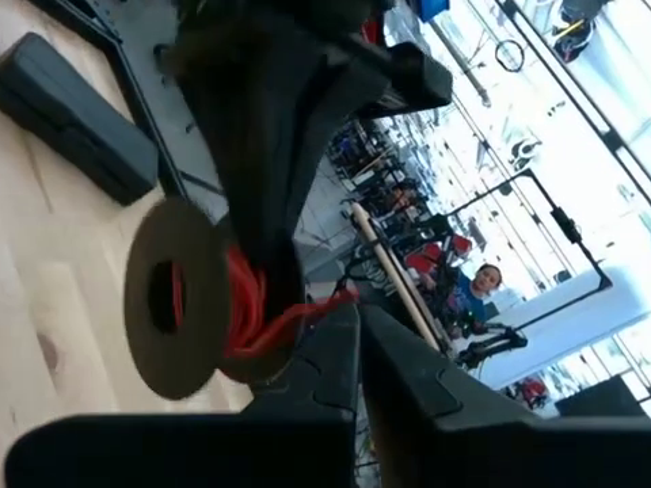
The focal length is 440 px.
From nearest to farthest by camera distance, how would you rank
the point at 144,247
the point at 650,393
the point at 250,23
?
the point at 250,23
the point at 144,247
the point at 650,393

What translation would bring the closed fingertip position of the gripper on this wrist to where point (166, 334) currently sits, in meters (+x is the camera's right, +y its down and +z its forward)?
(-0.058, 0.009, 0.025)

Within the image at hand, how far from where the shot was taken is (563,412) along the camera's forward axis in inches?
91.91

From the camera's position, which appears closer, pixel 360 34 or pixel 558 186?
pixel 360 34

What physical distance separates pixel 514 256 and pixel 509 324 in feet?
1.826

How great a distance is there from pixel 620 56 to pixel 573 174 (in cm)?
90.5

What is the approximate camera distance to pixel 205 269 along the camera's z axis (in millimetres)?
139

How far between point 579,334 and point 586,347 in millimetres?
115

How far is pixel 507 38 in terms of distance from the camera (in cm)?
359.6

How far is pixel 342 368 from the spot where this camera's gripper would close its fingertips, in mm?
38

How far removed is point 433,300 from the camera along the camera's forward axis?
9.274ft

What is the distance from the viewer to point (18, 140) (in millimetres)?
353

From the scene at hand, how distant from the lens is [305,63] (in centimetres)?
14.5

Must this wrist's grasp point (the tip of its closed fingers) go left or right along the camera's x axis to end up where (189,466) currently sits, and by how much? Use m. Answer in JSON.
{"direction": "left", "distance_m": 0.020}

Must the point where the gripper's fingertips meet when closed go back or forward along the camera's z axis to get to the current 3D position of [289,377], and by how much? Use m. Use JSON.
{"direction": "back", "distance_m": 0.041}

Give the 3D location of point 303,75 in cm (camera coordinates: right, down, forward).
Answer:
(-0.8, -5.6, 14.6)

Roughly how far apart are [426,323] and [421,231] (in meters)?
0.924

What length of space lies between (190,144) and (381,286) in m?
1.549

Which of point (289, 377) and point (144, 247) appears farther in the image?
point (144, 247)

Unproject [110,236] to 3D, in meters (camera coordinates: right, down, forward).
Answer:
(-0.196, -0.007, 0.395)

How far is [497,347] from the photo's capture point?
2.689 metres

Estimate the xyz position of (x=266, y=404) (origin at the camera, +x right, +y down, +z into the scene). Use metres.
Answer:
(-0.008, 0.022, 0.059)

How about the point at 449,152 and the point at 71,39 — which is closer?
the point at 71,39

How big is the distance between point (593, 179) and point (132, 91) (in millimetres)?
3557

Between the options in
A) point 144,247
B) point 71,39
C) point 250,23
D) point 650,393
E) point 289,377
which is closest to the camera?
point 289,377

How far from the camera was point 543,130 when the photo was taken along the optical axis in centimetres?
346.2

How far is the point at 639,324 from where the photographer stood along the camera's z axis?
3251 millimetres
